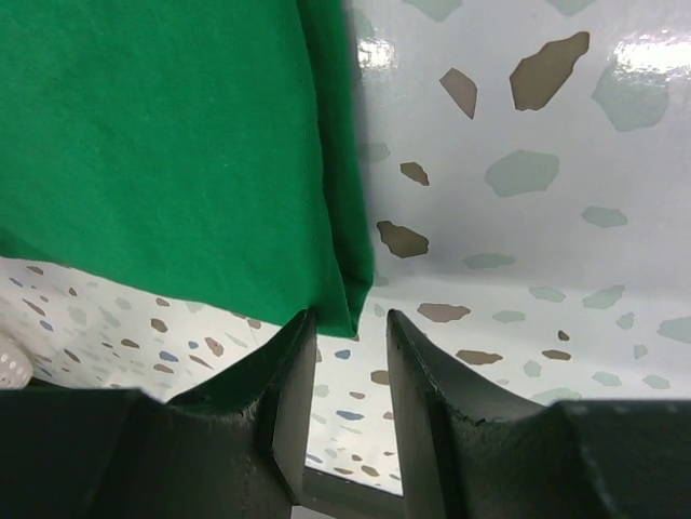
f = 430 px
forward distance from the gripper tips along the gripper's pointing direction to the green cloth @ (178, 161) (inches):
1.2
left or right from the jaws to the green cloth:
left
